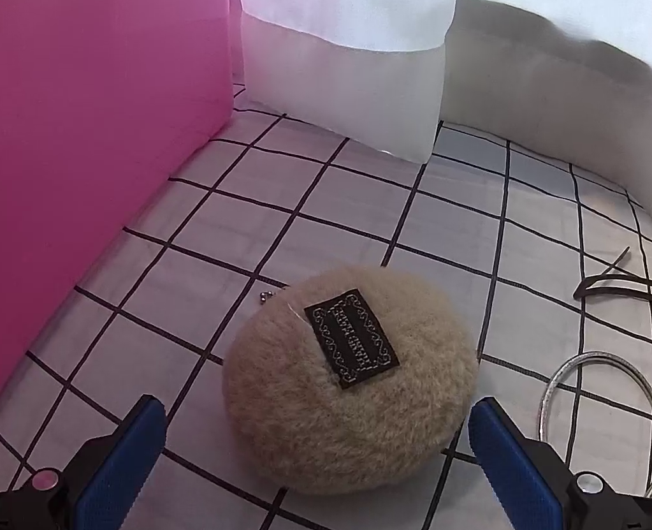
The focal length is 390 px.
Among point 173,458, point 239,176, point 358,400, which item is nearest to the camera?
point 358,400

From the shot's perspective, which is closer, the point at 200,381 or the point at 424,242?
the point at 200,381

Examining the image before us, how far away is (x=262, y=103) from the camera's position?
24.3 cm

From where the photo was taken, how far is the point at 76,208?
13.5cm

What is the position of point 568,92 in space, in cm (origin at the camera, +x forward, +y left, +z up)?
(18.9, -14.8, 10.8)

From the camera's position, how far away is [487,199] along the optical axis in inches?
7.48

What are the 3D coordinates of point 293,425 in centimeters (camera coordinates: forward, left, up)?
(8.7, 0.8, -3.8)

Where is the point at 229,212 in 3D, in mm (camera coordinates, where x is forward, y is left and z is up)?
(182, 46, 26)

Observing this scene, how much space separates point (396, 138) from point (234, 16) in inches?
4.91

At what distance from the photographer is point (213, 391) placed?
0.129m

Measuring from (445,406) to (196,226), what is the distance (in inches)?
5.32

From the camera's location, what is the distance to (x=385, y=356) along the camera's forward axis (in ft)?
0.309

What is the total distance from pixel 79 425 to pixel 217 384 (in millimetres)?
59

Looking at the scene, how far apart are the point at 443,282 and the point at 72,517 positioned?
0.150m

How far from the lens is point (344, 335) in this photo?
97 millimetres

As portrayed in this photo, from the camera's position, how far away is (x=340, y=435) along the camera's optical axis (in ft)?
0.282

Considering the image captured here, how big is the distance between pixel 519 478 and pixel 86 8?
0.188m

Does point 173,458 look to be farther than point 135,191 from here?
No

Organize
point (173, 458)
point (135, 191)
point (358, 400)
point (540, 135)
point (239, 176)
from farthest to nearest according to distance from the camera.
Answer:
point (540, 135)
point (239, 176)
point (135, 191)
point (173, 458)
point (358, 400)

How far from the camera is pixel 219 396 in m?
0.128

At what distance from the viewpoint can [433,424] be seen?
0.091 metres

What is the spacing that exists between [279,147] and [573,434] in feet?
0.660
